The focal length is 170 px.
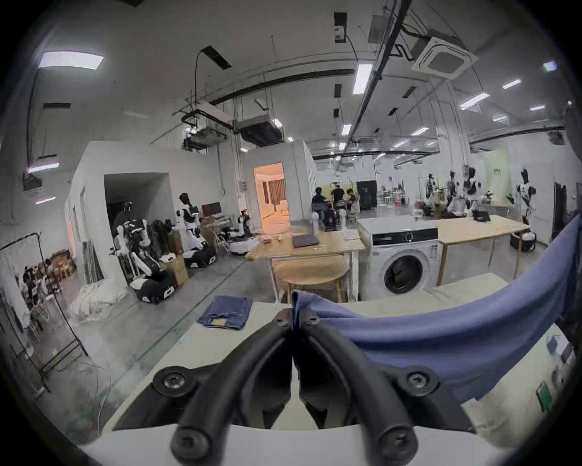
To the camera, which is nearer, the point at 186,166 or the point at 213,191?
the point at 186,166

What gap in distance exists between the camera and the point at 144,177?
10.759ft

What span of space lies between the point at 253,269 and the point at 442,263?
2.705m

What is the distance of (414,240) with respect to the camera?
41.86 inches

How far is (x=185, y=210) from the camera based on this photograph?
3.002 m

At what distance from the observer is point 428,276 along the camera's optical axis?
3.656 ft

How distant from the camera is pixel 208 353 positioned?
1.889 feet

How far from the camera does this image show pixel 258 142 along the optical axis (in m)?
5.321

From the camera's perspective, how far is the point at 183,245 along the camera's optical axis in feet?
13.517

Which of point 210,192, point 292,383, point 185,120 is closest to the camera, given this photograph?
point 292,383

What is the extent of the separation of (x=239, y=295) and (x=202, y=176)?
4.489m

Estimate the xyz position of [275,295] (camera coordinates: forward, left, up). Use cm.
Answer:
(174.6, 16.2, -65.2)

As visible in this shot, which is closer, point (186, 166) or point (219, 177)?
point (186, 166)

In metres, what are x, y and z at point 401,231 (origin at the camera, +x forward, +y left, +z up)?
(1.085, -0.797, 0.019)

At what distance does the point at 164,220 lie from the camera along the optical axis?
401.1cm

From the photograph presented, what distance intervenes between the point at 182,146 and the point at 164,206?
2.197 m

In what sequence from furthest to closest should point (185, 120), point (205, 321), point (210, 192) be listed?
point (210, 192) > point (185, 120) > point (205, 321)

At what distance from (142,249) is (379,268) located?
310.2 centimetres

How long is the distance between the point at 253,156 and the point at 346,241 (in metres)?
5.756

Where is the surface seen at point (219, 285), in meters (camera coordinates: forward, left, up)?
(2.413, 1.103, -0.793)

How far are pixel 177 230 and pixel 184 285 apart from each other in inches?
48.66

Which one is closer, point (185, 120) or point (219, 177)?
point (185, 120)

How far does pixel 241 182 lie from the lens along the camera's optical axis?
5.928m
